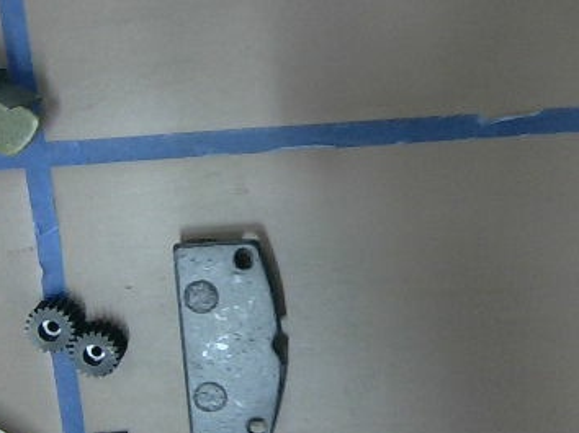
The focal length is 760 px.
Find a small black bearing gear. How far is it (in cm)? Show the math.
Pixel: (95, 350)
Edges: (77, 369), (118, 328)
Apparent size = √((118 − 77)² + (369 − 328)²) = 58 px
Actual size ≈ 2.3 cm
Depth = focal length × actual size ÷ apparent size = 760 × 2.3 ÷ 58 = 30.1 cm
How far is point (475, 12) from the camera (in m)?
0.284
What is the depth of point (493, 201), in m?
0.300
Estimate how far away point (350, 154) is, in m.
0.298
